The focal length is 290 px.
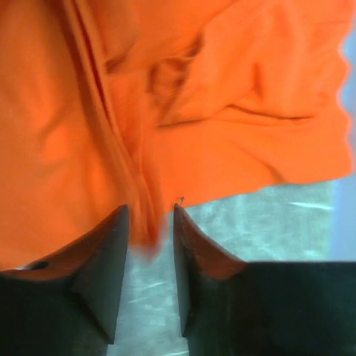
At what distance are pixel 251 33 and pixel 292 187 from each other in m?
0.157

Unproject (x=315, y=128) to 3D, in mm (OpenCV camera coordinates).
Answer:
(120, -44, 262)

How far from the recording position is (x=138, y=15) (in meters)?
0.176

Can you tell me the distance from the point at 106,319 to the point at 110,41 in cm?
14.1

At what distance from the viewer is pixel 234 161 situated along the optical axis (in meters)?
0.244

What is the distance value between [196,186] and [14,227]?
134 millimetres

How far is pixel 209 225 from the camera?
0.256 metres

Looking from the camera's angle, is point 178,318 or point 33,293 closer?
point 33,293

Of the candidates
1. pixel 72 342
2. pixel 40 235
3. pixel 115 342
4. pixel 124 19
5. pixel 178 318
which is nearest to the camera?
pixel 72 342

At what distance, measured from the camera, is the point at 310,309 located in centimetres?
3.2

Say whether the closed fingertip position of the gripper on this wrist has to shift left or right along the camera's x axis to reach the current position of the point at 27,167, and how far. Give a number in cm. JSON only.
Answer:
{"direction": "left", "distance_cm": 7.8}

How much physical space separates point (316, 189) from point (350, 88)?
0.346ft

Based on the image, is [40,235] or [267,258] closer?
[40,235]

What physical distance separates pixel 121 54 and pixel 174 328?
23.0 centimetres

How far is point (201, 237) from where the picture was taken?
0.102 metres

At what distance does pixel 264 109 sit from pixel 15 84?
175 mm

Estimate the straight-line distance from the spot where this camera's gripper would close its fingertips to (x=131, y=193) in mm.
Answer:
55

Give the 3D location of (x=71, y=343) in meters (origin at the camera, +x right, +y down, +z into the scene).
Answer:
(-0.024, 0.038, 0.064)

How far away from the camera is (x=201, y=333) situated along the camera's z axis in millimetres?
62

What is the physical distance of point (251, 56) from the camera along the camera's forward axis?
0.686ft

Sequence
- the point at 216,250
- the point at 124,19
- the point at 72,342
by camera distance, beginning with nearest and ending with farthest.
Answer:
the point at 72,342 → the point at 216,250 → the point at 124,19

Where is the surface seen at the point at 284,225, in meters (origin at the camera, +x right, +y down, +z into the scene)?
(0.109, 0.048, 0.303)

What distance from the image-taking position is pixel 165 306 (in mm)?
252

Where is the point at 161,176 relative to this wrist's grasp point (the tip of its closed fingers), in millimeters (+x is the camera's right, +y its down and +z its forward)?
(2, -19, 68)

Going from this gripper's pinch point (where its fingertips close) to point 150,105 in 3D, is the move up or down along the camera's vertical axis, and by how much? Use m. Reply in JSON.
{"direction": "up", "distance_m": 0.063}

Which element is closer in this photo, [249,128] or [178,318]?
[249,128]

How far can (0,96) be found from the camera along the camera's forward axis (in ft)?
0.519
